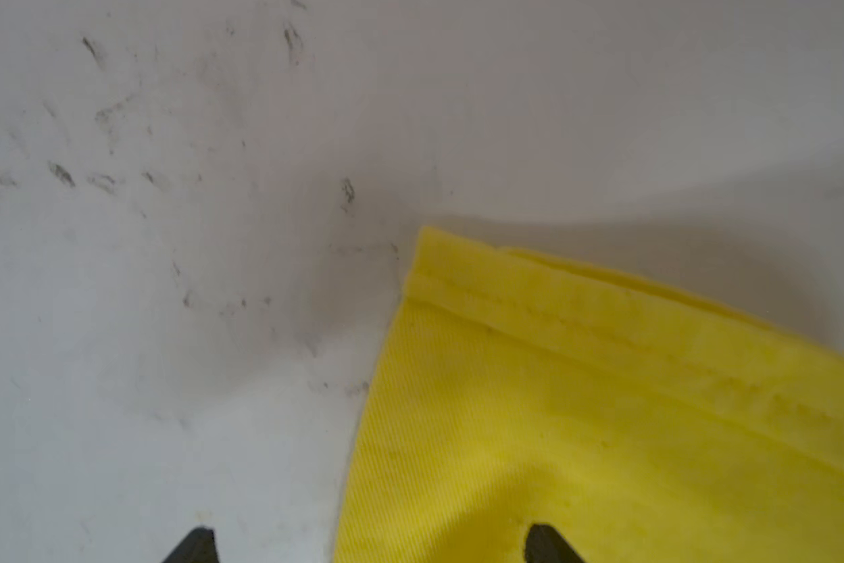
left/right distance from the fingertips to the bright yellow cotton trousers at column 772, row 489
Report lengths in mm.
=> 107 mm to the right
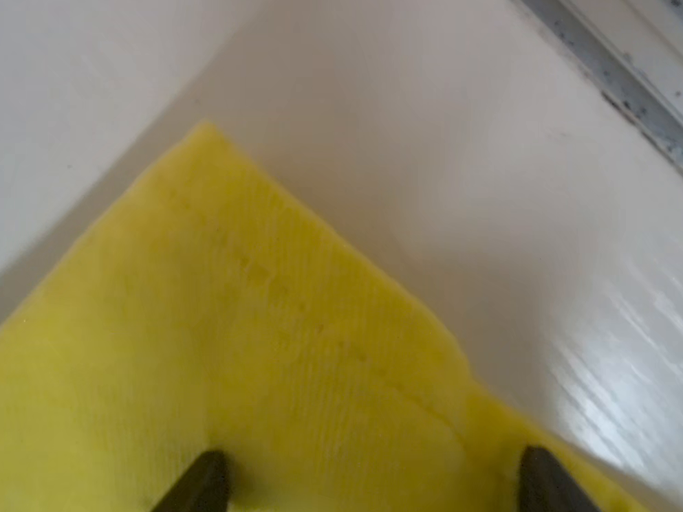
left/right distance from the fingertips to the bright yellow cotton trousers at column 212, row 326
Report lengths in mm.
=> 34 mm to the left
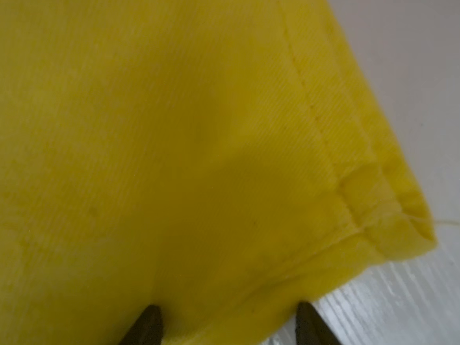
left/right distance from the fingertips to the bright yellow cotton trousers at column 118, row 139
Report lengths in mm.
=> 36 mm to the left
